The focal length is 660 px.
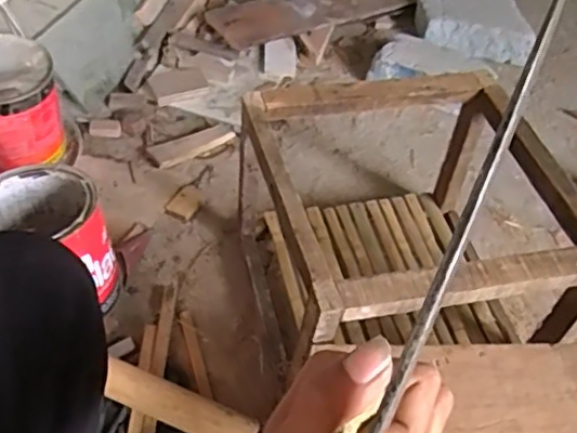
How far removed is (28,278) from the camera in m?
0.409

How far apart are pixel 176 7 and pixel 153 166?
395mm

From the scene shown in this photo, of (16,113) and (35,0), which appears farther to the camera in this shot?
(35,0)

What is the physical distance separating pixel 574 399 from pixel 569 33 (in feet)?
3.305

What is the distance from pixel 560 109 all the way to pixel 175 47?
0.719 metres

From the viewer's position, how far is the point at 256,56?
1.240m

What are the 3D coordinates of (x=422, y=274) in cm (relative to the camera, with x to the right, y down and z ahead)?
(12.4, 5.4, 61.3)

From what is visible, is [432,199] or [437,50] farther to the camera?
[437,50]

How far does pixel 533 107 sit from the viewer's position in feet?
3.973

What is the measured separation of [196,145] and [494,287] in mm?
609

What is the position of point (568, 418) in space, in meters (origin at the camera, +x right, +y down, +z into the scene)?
(0.246, 0.177, 0.585)

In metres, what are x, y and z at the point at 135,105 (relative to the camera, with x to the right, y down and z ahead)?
(-0.262, -0.190, 1.119)

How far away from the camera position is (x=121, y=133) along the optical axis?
3.548ft

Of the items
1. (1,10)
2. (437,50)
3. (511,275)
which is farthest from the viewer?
(437,50)

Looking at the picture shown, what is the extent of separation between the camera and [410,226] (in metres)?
0.959

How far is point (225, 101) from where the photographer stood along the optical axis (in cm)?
116.8

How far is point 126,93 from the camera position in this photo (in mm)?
1135

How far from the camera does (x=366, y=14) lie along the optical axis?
1.336 meters

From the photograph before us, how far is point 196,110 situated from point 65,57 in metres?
0.231

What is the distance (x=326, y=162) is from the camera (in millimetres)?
1094

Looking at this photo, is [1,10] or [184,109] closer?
[1,10]

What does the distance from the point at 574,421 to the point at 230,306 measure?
459 mm

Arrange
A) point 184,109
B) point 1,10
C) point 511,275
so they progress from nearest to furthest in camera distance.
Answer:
point 511,275, point 1,10, point 184,109
